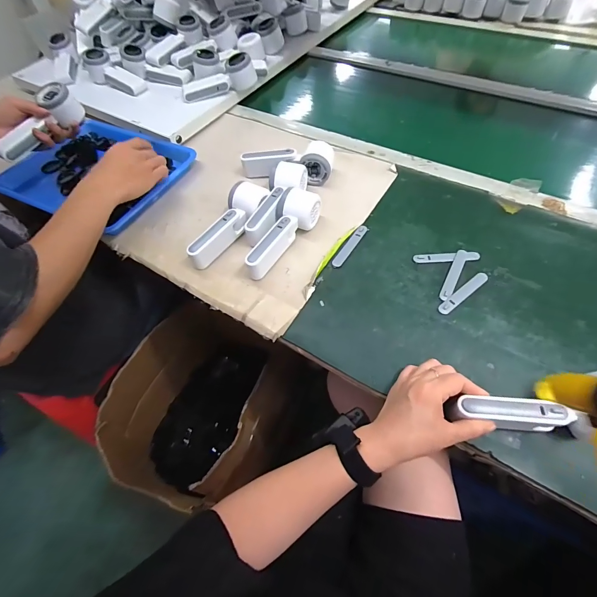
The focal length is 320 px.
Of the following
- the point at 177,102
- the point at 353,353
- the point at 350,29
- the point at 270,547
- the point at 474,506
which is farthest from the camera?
the point at 350,29

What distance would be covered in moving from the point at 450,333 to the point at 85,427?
807mm

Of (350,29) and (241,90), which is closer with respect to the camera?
(241,90)

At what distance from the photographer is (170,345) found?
0.866 meters

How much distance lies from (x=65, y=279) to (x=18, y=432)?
1059 millimetres

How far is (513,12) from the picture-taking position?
0.926m

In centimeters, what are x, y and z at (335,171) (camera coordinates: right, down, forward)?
(7.0, -23.9, 60.0)

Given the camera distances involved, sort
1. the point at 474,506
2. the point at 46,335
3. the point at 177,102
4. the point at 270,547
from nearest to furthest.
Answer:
the point at 270,547
the point at 46,335
the point at 177,102
the point at 474,506

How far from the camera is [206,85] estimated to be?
71.2 cm

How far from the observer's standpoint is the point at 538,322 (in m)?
0.418

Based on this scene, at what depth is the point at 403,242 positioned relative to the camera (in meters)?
0.502

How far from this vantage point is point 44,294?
1.244ft

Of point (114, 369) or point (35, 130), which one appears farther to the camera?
point (114, 369)

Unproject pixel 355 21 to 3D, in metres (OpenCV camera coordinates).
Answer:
(0.188, -0.907, 1.046)

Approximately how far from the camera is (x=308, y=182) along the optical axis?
22.81 inches

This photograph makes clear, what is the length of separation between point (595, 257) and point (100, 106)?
1.005 meters

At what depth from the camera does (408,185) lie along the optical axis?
1.859 feet

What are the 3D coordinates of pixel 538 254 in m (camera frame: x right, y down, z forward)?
(0.354, -0.065, 0.472)

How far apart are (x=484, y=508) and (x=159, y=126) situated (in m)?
1.191

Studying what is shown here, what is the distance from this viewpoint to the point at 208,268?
50.6 centimetres

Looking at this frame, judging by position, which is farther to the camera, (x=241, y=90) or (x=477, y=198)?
(x=241, y=90)

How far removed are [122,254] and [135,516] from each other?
2.569 ft

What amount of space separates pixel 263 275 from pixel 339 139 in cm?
36.4
